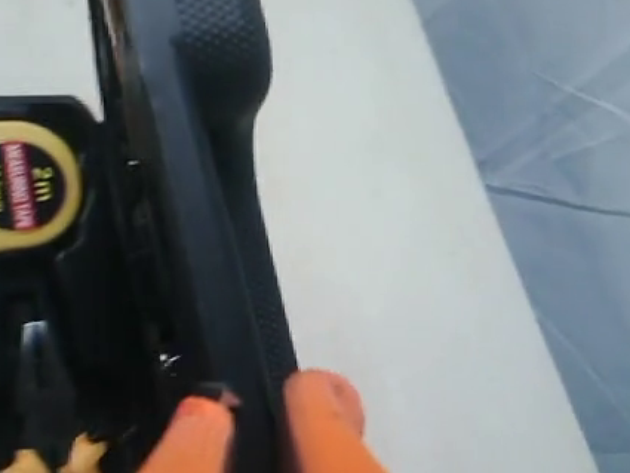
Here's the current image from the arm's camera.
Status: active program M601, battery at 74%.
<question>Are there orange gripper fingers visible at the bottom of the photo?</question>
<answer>Yes, there are.</answer>
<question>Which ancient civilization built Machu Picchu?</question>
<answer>The Inca</answer>
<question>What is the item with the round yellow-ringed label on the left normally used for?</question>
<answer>Measuring lengths</answer>
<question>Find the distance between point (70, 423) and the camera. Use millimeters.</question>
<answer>283 millimeters.</answer>
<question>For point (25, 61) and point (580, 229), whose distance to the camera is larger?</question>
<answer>Point (580, 229).</answer>
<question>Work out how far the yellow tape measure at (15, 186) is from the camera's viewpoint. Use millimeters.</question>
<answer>279 millimeters.</answer>
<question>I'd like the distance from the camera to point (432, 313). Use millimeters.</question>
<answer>444 millimeters.</answer>
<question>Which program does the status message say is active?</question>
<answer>The active program is M601.</answer>
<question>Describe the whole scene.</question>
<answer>A black tool case holding a small tape measure lies on a white surface, with its handle running down the middle of the view. Orange gripper fingertips reach in from the bottom near the handle. A grey-blue area is visible beyond the white surface on the right.</answer>
